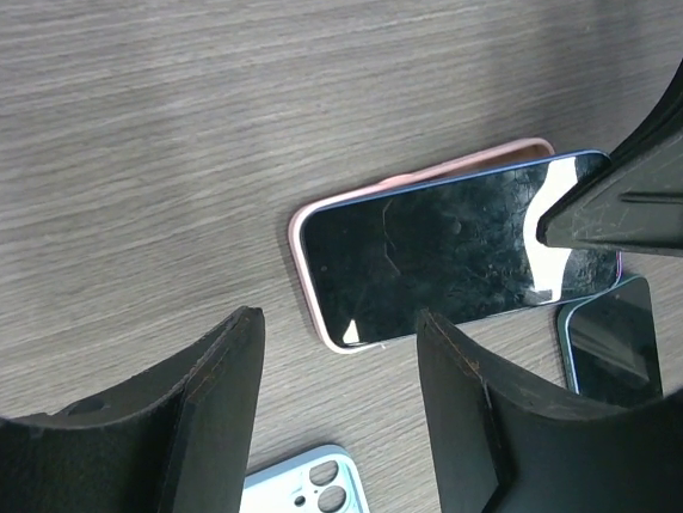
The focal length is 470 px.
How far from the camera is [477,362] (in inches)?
3.78

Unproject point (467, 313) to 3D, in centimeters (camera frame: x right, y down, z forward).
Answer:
(6.6, 3.0, 24.4)

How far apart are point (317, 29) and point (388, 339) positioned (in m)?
0.149

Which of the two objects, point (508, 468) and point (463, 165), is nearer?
point (508, 468)

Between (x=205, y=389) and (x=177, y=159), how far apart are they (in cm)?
14.0

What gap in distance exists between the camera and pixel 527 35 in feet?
0.828

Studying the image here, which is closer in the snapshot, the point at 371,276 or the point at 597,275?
the point at 371,276

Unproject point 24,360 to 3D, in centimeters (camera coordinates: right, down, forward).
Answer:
(-13.0, 4.3, 19.2)

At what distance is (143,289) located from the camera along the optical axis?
20.5 centimetres

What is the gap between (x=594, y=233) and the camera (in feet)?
0.669

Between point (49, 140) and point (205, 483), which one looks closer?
point (205, 483)

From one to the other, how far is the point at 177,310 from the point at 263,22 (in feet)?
0.436

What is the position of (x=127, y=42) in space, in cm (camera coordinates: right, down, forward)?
(-8.7, -8.7, 19.1)

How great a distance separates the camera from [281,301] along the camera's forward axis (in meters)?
0.226

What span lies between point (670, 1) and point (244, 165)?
11.05 inches

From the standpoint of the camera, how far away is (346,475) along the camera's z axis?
245 mm

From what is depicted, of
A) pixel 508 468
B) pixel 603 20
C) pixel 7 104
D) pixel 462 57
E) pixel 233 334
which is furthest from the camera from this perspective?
pixel 603 20

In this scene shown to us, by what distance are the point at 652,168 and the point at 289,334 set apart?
0.176 meters

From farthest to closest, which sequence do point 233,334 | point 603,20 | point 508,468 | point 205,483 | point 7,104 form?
point 603,20 > point 7,104 > point 233,334 > point 205,483 > point 508,468

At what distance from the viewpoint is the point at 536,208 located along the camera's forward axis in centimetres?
23.3

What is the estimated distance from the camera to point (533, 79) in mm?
257

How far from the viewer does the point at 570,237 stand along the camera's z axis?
20.6cm

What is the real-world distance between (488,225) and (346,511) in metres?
0.169
